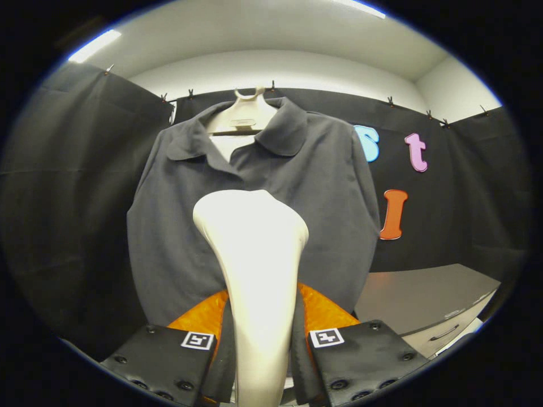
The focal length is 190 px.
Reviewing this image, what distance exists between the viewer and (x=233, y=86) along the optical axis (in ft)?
3.867

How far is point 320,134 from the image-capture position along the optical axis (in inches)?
12.25

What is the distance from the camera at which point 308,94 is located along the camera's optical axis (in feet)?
3.452

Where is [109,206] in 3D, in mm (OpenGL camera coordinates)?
(-731, -5, -601)

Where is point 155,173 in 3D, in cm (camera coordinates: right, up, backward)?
(-23.0, 7.1, -31.6)

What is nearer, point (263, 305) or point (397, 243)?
point (263, 305)

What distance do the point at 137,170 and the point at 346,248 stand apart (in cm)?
105.6

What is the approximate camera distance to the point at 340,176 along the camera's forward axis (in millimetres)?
298

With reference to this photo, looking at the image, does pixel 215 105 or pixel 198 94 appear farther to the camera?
pixel 198 94

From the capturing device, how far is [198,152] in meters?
0.309

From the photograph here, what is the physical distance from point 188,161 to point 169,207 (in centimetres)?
10.3

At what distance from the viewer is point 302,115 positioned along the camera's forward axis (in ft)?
1.018

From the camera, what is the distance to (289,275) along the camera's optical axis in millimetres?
112

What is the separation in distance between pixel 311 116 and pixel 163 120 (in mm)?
1233

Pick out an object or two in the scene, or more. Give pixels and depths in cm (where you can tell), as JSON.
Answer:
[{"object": "grey bench", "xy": [423, 294]}, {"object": "pale hanger", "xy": [244, 116]}, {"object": "dark collared shirt", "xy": [180, 237], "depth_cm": 29.0}]

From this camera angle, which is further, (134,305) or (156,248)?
(134,305)

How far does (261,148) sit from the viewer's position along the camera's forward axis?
1.011ft

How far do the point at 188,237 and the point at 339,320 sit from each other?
0.922 feet
